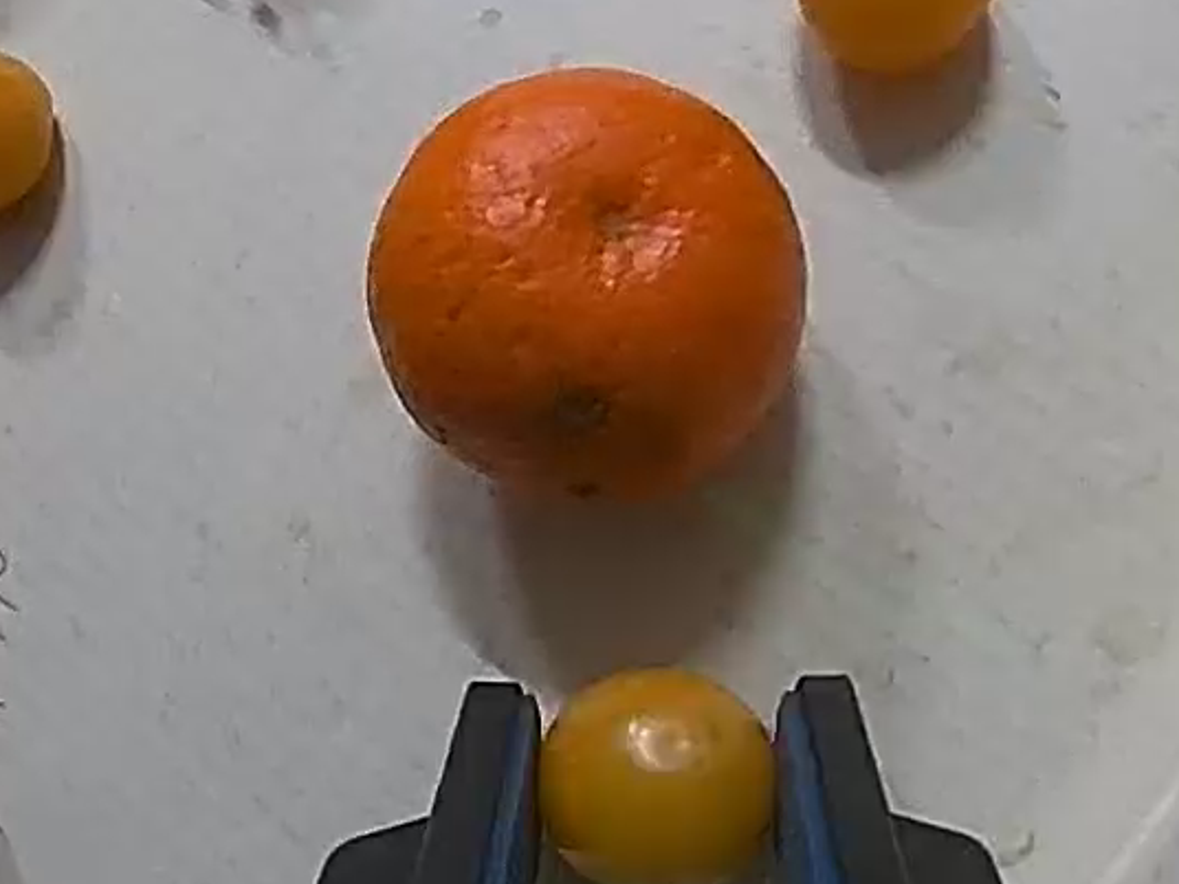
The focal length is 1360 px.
1. I'm wondering whether the orange near (590, 249) is less wide than 75 mm.
Yes.
2. How far from the camera would you say the orange near (590, 249) is?
107 mm.
3. Estimate how far from the lens the yellow tomato near (652, 766) is.
112 mm.
